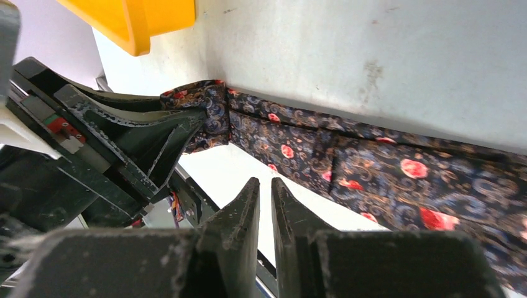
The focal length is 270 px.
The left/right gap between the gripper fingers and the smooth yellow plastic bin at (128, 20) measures 9.5 centimeters to the left.
